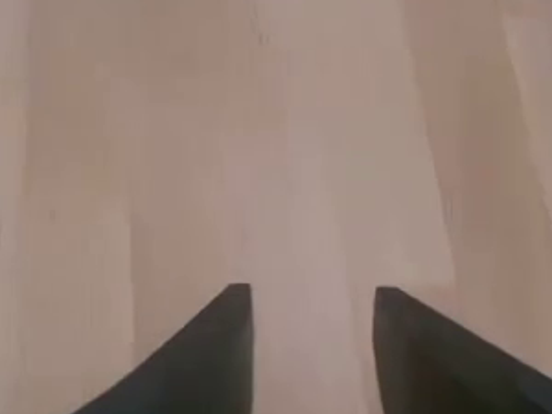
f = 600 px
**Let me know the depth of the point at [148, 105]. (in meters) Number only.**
0.293

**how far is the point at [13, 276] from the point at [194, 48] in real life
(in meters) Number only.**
0.142

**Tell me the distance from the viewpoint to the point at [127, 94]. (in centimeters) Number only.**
29.5

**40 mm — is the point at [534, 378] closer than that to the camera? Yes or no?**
No

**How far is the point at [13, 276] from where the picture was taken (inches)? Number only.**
10.1

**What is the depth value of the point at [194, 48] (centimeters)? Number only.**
30.7

